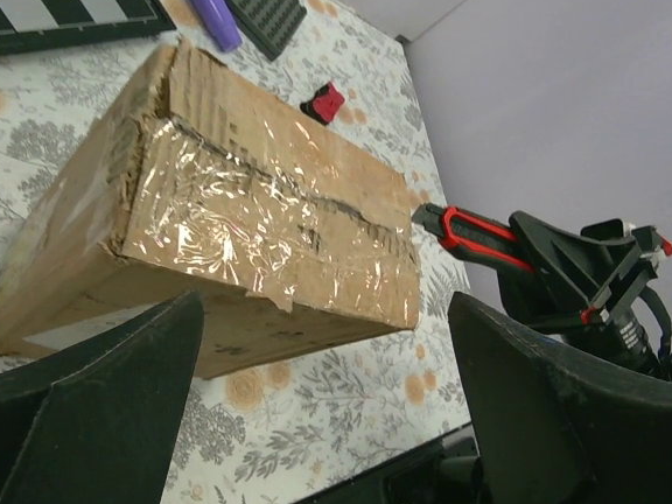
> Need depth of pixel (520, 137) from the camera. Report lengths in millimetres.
791 mm or so.
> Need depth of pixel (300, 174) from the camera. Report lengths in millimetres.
220 mm or so.
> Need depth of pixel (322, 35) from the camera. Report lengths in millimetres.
707 mm or so.
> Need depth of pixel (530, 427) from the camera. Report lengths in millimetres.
94 mm or so.
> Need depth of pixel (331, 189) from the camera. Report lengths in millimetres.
233 mm or so.
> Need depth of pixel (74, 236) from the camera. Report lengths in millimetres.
179 mm or so.
